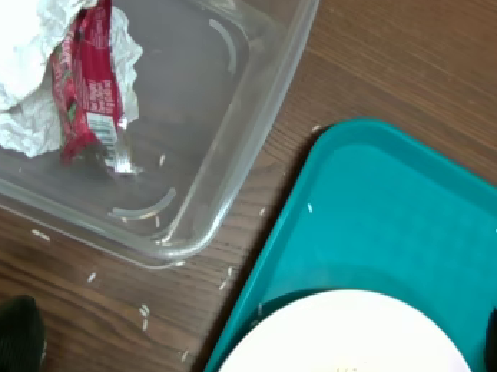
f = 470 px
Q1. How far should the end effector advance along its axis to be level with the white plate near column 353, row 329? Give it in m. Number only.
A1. 0.142

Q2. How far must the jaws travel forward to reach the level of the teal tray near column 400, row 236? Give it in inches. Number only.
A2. 7.8

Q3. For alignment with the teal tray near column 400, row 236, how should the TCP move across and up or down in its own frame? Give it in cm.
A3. right 9.4, down 12.2

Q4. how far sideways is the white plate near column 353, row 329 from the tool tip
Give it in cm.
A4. right 5.4

